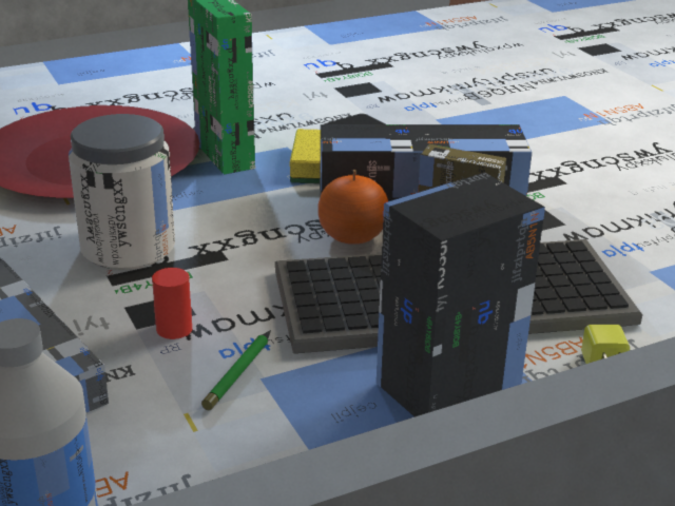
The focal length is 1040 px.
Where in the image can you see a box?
(223, 82)

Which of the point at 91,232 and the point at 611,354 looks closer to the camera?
the point at 611,354

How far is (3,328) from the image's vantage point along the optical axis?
1.964 ft

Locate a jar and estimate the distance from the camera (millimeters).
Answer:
(122, 191), 915 millimeters

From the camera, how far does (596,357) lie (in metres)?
0.83

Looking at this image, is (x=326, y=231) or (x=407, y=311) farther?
(x=326, y=231)

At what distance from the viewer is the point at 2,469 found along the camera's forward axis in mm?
603

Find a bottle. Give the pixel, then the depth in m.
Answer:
[29,425], 0.592 m

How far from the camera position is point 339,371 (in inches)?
32.82

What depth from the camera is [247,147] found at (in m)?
1.13

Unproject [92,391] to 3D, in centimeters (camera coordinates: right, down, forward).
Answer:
(-18.3, 10.4, 77.8)

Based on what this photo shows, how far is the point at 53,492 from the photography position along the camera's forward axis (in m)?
0.62

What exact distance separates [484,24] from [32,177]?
2.572 feet

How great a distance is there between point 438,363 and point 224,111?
1.512ft

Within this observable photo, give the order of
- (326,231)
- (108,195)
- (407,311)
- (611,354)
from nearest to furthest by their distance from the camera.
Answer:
1. (407,311)
2. (611,354)
3. (108,195)
4. (326,231)

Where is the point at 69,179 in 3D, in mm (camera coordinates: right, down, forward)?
(-286, -78, 1110)

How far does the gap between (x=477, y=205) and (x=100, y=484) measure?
0.33 metres

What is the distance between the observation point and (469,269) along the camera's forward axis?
722 millimetres

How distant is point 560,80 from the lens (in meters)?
1.40

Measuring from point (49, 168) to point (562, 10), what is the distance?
91.1 cm
